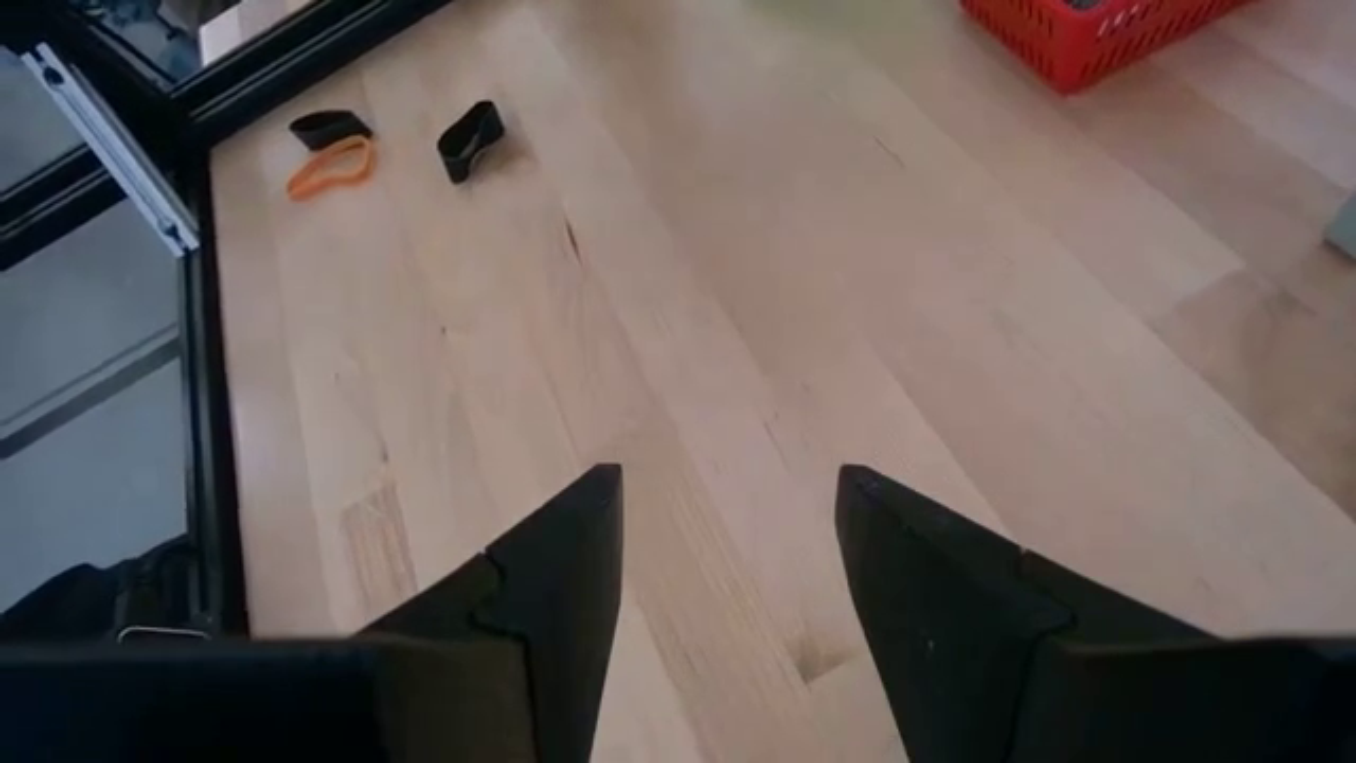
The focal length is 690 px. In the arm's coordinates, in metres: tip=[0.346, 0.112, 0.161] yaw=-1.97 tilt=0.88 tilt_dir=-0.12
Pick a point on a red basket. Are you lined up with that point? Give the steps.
Red basket: at (1075, 43)
Where the gripper would land if lowered straight down: (852, 632)
Error right in the picture ≈ 0.126 m
Error up in the picture ≈ 0.236 m
Picture right, in the arm's axes = (cos(yaw), sin(yaw)) = (cos(-1.97), sin(-1.97)) = (-0.389, -0.921)
Picture up, in the arm's axes = (-sin(yaw), cos(yaw)) = (0.921, -0.389)
Move = error right × picture right + error up × picture up = 0.126 × (-0.389, -0.921) + 0.236 × (0.921, -0.389) = (0.168, -0.208) m
New position = tip + move = (0.346, 0.112) + (0.168, -0.208) = (0.514, -0.096) m
Length of the move = √(0.168² + (-0.208)²) = 0.267 m
Lined up (within 0.02 m)? 0.267 ≥ 0.02, so no
